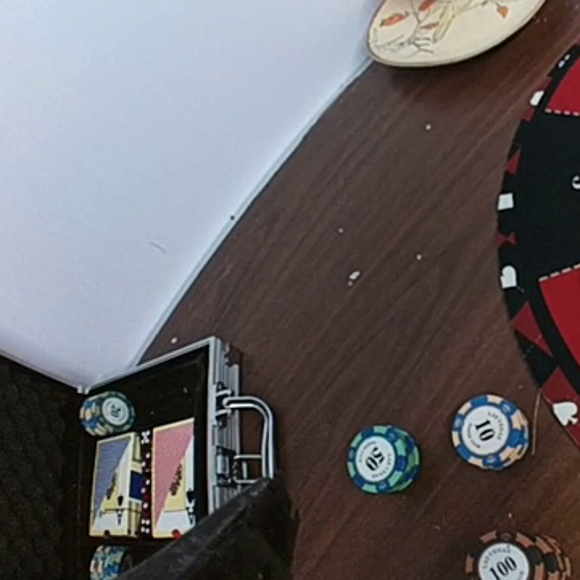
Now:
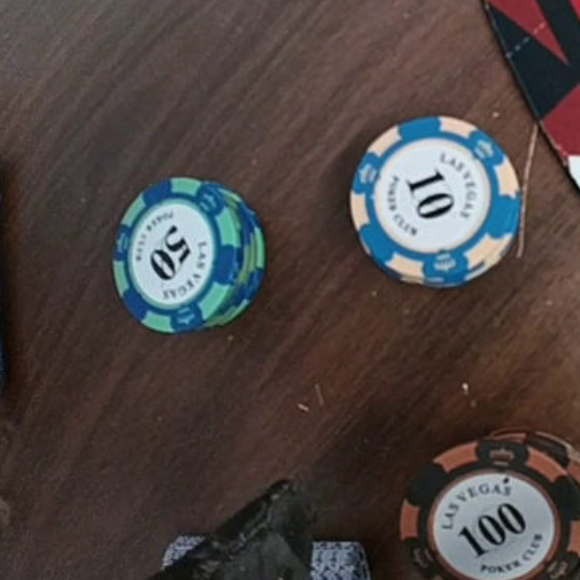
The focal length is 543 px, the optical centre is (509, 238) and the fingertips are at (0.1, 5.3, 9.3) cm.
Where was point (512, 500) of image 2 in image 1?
[511, 555]
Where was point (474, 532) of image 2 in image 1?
[495, 569]
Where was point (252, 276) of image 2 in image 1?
[413, 468]
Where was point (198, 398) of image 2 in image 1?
[387, 526]
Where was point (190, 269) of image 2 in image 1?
[384, 465]
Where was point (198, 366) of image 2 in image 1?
[389, 510]
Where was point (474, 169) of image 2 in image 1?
[502, 418]
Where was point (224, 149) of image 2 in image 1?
[397, 410]
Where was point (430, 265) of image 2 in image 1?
[485, 460]
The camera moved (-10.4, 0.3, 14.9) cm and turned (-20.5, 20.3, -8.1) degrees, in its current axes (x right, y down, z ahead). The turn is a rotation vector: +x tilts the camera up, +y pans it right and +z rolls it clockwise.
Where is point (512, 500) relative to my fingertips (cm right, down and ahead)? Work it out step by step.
Match in image 1: (511, 555)
Lens distortion: large, but it mostly cancels out here
Without the rotation = (511, 555) rotated by (20.5, -20.3, 8.1) degrees = (292, 328)
Shift in x = 292 − 512 = -220 px
Pixels from centre = 292 − 509 = -217 px
Depth = (focal length × move right − pixels from centre × move ahead) ÷ shift = (543 × (-10.4) − (-217) × 14.9) ÷ (-220) = (-5647.2 − (-3233.3)) ÷ (-220) = -2413.9 ÷ (-220) = 11.0 cm
Right of the camera ≈ 0.1 cm
Down from the camera ≈ 5.8 cm
From the fingertips = (right, down, depth) − fingertips = (0.1, 5.8, 11.0) − (0.1, 5.3, 9.3) = (0.0, 0.5, 1.7) cm
Between the fingers? maybe
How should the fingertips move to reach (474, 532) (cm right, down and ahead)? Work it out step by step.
Match in image 1: (495, 569)
Lens distortion: large, but it mostly cancels out here
Without the rotation = (495, 569) rotated by (20.5, -20.3, 8.1) degrees = (275, 339)
Shift in x = 275 − 474 = -199 px
Pixels from centre = 275 − 509 = -234 px
Depth = (focal length × move right − pixels from centre × move ahead) ÷ shift = (543 × (-10.4) − (-234) × 14.9) ÷ (-199) = (-5647.2 − (-3486.6)) ÷ (-199) = -2160.6 ÷ (-199) = 10.9 cm
Right of the camera ≈ -0.8 cm
Down from the camera ≈ 6.6 cm
From the fingertips = (right, down, depth) − fingertips = (-0.8, 6.6, 10.9) − (0.1, 5.3, 9.3) = (-0.9, 1.3, 1.6) cm
Between the fingers? no
